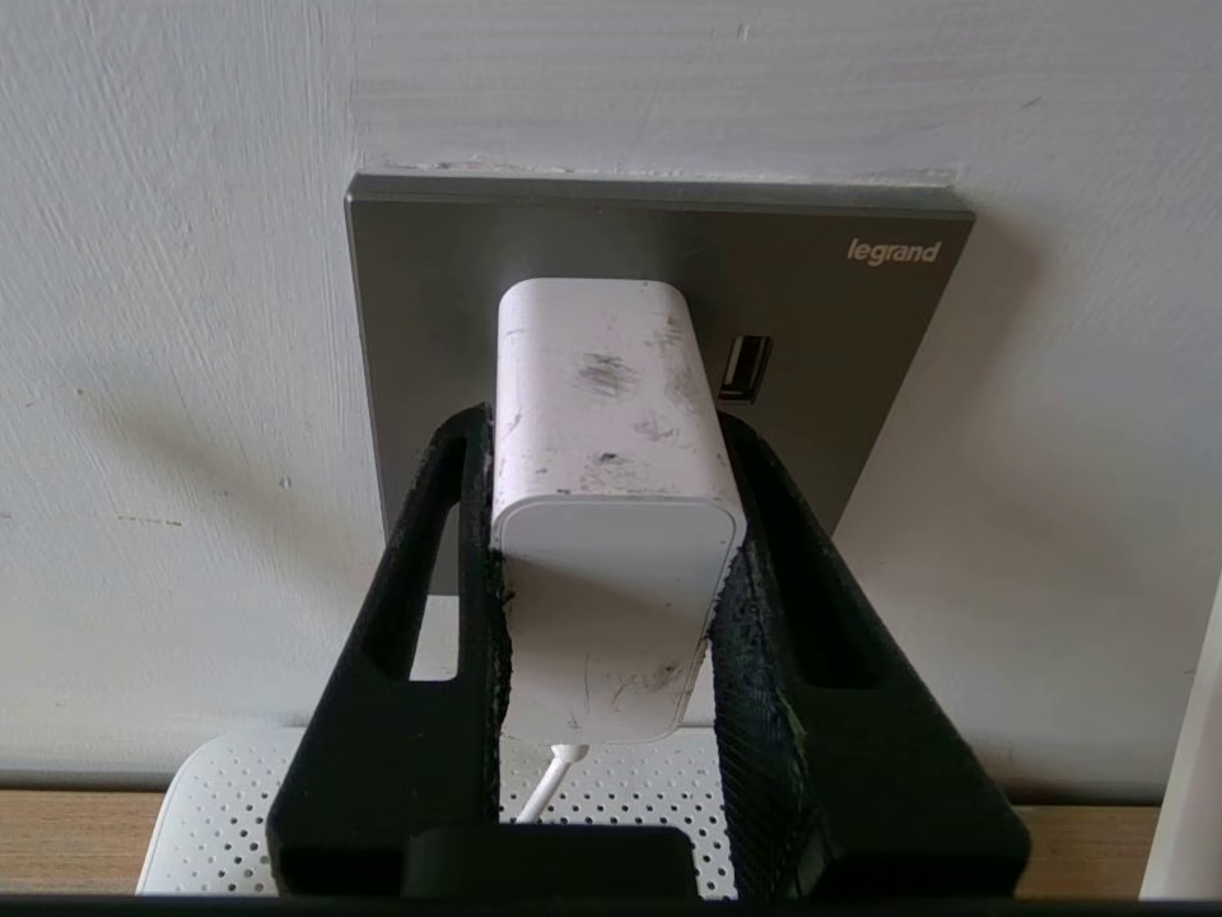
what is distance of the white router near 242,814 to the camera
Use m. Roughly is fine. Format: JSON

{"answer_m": 0.20}

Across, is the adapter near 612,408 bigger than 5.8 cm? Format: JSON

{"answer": false}

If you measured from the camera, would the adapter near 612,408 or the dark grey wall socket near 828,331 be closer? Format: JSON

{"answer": "adapter"}

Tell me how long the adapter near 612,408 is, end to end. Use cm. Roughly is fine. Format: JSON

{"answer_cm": 7}

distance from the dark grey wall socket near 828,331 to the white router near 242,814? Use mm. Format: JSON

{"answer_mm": 175}

